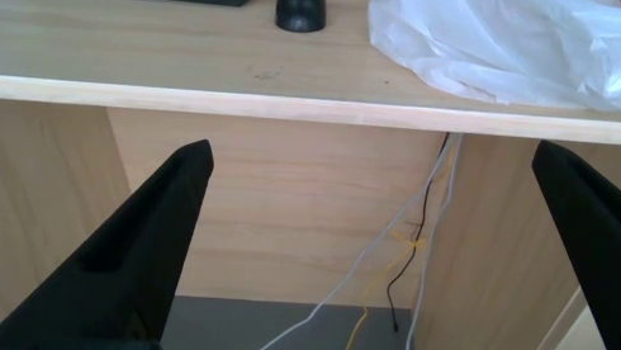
Q: bag visible?
A: Yep
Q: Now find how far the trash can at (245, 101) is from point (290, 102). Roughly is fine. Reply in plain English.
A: I don't see the trash can anywhere in the frame.
Q: If I'm looking through this camera, how far away is point (325, 231)? Roughly is fine. Reply in plain English.
A: It's 100 cm away.
